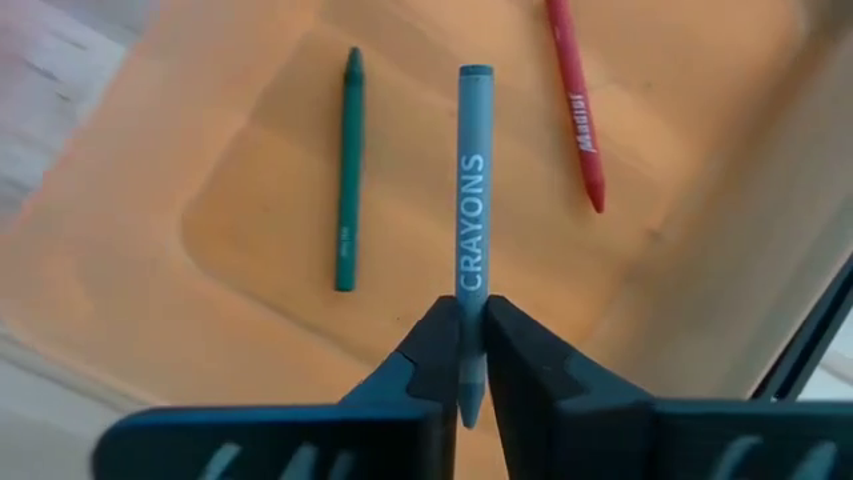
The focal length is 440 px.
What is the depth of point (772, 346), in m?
0.204
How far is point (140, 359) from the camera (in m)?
0.159
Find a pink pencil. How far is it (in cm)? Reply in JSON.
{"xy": [579, 82], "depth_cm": 17.1}
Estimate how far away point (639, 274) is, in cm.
19.0
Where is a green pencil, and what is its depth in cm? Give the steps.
Location: (353, 78)
Edges: (346, 291), (356, 49)
Apparent size = sqrt((356 - 346)^2 + (291 - 49)^2) = 242 px
Physical size: about 9.0 cm
Depth = focal length * physical size / apparent size = 440 * 9.0 / 242 = 16.4 cm
